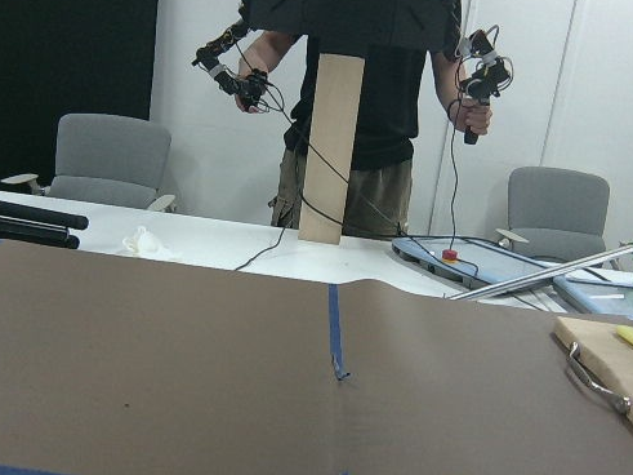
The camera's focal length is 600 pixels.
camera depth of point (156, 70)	2.45 m.
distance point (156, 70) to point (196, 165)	0.42 m.
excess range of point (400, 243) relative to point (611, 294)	0.19 m.
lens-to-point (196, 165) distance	2.55 m.
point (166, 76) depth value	2.46 m.
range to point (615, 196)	2.63 m.
